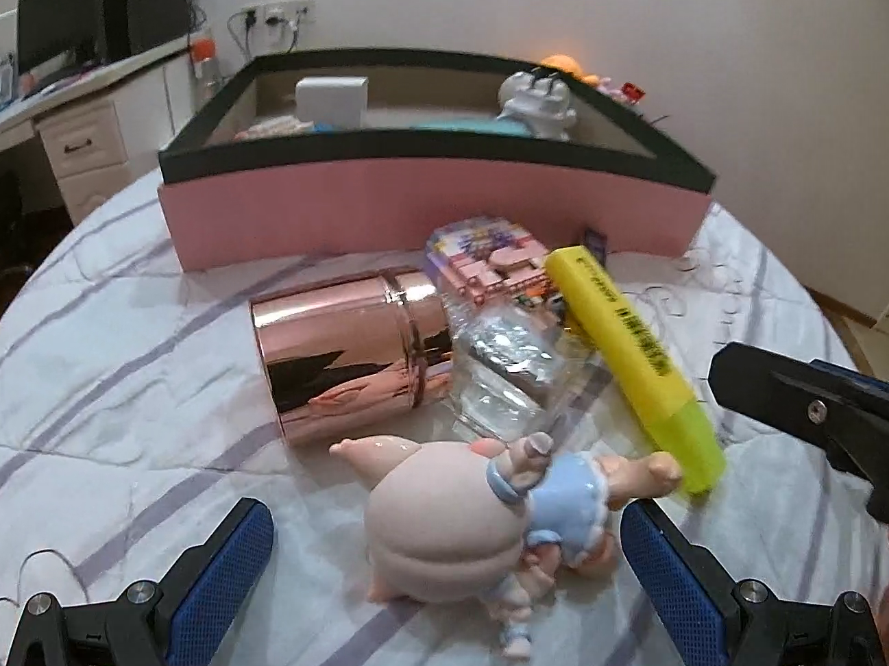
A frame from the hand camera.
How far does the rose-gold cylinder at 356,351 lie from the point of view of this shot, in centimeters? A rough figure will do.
11 centimeters

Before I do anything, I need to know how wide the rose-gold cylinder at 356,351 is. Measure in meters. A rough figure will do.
0.05 meters

